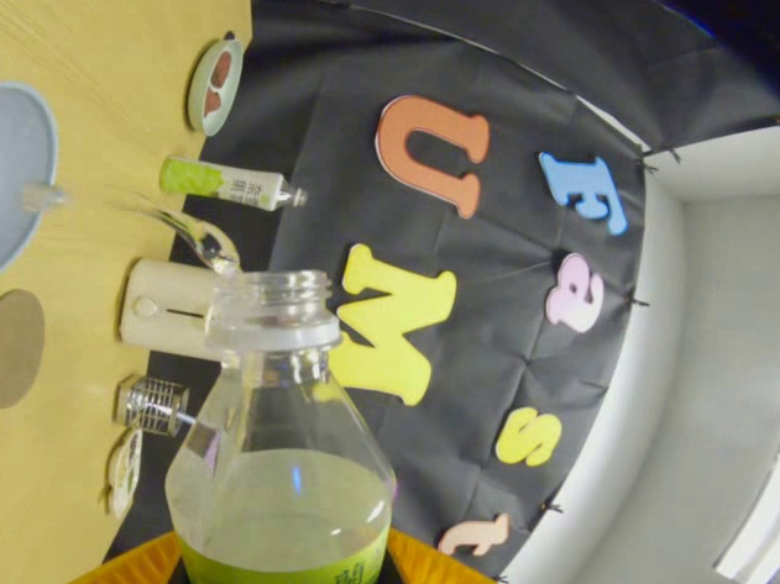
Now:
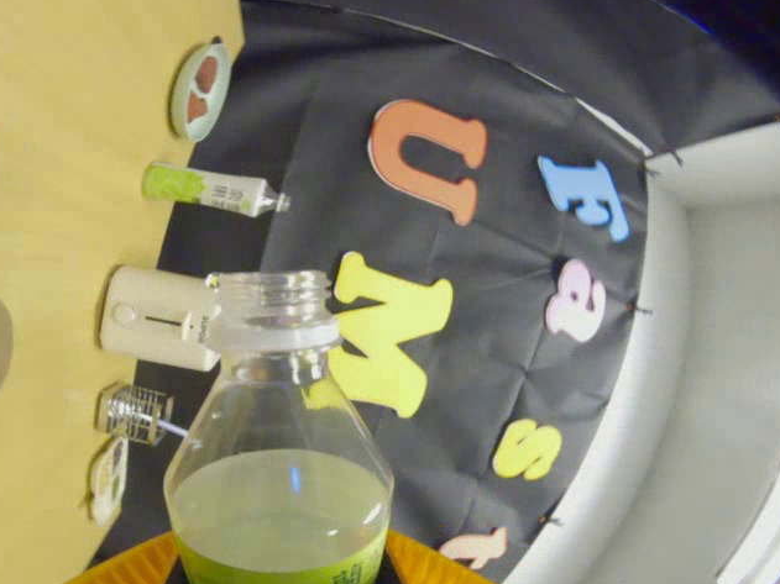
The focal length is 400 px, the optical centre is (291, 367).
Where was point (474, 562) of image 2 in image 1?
[476, 548]
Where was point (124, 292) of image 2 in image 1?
[145, 284]
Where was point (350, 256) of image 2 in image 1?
[357, 248]
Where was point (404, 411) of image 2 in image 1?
[410, 399]
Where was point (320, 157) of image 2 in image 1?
[328, 151]
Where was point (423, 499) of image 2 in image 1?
[427, 486]
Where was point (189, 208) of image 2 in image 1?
[204, 201]
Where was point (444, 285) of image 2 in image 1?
[448, 277]
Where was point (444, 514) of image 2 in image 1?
[448, 500]
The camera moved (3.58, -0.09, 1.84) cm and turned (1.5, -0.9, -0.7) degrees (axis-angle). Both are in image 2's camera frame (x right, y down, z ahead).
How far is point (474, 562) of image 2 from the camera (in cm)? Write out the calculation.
Same point in image 1: (476, 548)
Lens distortion: too large to triangulate
Depth by eye ≈ 102.4 cm
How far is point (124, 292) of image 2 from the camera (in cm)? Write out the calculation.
Same point in image 1: (145, 284)
Lens distortion: too large to triangulate
Depth by eye ≈ 47.6 cm
